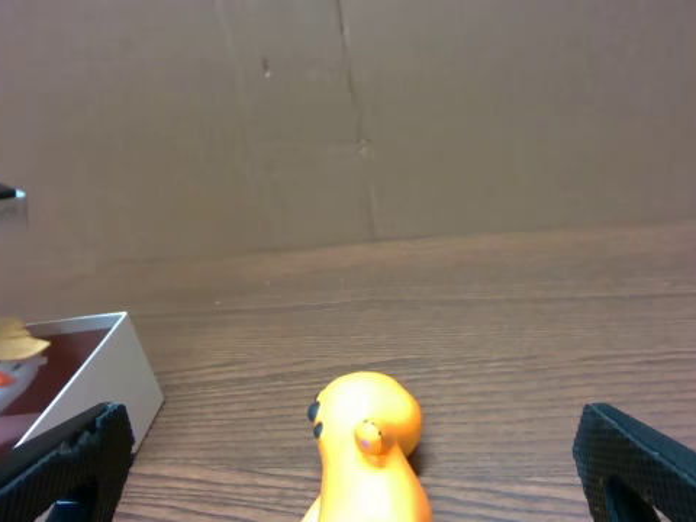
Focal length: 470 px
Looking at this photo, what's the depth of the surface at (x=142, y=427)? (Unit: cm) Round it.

The depth is 37cm.

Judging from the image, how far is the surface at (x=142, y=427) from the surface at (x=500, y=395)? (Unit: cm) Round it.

About 28cm apart.

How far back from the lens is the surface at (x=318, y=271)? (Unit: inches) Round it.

Depth: 23in.

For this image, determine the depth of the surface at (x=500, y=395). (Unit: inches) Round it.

Maybe 14in.

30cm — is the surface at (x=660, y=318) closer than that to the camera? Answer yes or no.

No.

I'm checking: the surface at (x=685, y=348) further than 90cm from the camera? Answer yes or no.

No.

